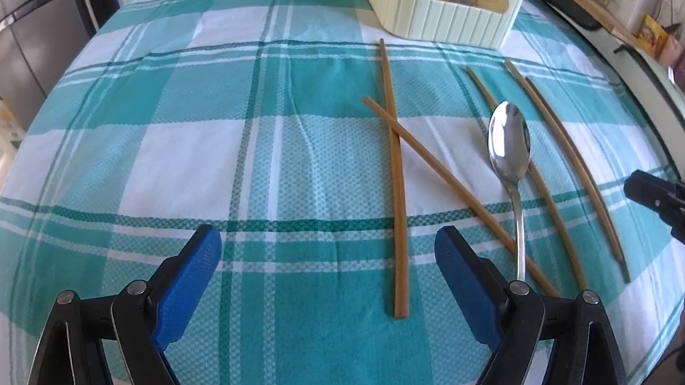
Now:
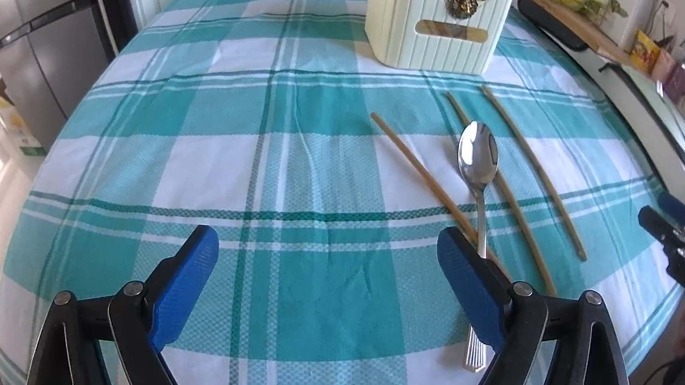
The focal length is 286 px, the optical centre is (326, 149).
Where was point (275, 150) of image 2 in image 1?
[266, 138]
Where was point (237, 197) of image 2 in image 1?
[219, 201]
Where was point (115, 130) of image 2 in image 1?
[82, 121]
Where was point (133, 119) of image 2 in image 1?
[102, 107]
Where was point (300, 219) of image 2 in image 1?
[300, 230]
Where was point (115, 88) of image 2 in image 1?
[86, 73]
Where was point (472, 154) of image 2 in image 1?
[504, 141]
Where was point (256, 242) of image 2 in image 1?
[243, 261]
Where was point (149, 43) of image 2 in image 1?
[127, 21]
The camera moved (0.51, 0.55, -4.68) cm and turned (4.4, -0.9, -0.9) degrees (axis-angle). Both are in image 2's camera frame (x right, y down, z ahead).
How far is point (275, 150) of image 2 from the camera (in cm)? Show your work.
In image 1: (266, 138)
Lens distortion: small
With the camera's turn undone = (266, 138) rotated by (-4.4, 0.9, 0.9) degrees = (271, 159)
Parallax in y = 159 − 150 = 9 px, too small to triangulate
Estimated depth ≈ 22.6 cm
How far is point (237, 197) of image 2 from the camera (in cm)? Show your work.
In image 1: (219, 201)
Lens distortion: too large to triangulate
Estimated depth ≈ 19.6 cm
